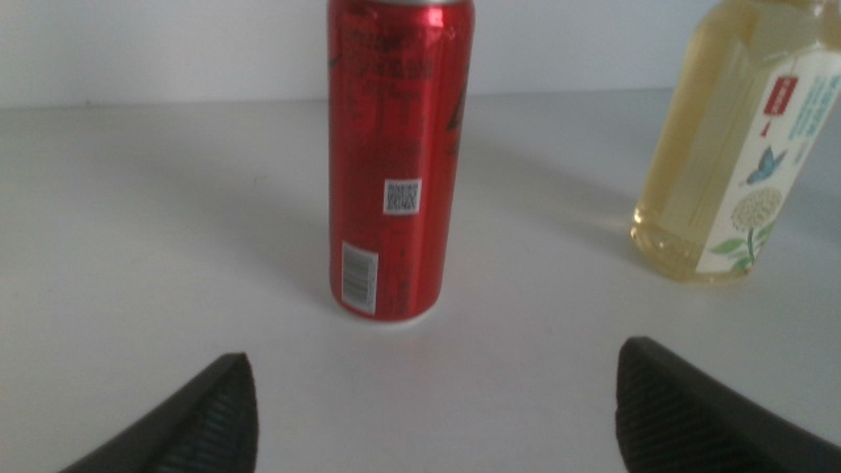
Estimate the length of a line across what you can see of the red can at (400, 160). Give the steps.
Real size ≈ 5.1 cm
Opposite edges: (330, 160), (456, 160)
Size in the image = 456 - 330 = 126 px
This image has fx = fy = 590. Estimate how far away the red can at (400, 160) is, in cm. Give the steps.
Depth = focal length × real size / size in the image = 590 × 5.1 / 126 = 23.9 cm
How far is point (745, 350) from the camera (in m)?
0.30
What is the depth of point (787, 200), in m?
0.43
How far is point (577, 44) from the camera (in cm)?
53.7
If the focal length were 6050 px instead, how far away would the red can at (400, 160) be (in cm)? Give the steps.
Depth = focal length × real size / size in the image = 6050 × 5.1 / 126 = 244.9 cm
